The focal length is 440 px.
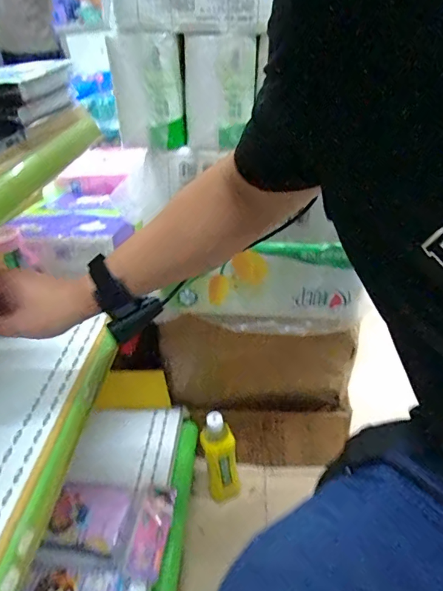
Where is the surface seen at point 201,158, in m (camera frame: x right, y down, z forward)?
(-0.027, -0.190, 0.610)

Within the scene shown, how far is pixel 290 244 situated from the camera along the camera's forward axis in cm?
65.9

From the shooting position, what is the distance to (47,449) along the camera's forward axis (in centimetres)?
48.3

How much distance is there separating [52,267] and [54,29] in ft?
7.46

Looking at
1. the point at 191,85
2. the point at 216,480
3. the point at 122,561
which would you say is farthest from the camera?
the point at 216,480

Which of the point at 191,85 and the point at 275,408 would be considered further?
the point at 275,408

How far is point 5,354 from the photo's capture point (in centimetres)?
66.0

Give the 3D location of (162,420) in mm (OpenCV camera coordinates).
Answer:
(-118, 251, 890)

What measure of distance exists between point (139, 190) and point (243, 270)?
7.71 inches

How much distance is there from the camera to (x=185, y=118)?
586mm

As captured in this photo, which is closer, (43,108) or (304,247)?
(43,108)

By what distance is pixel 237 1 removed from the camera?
19.86 inches

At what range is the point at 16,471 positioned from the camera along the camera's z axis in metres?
0.47

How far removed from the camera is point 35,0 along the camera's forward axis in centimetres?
224.4

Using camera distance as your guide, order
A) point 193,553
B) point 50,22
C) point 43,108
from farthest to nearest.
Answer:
1. point 50,22
2. point 193,553
3. point 43,108

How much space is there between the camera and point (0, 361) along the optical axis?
0.65 m

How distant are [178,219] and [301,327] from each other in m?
0.35

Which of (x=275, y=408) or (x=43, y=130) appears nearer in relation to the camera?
(x=43, y=130)

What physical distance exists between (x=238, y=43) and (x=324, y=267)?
12.90 inches

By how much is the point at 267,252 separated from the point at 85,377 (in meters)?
0.32

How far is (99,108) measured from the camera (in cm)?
112.7

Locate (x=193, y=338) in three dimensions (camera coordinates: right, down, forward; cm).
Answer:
(-5.3, 8.3, 84.2)

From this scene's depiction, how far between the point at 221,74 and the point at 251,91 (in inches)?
1.73
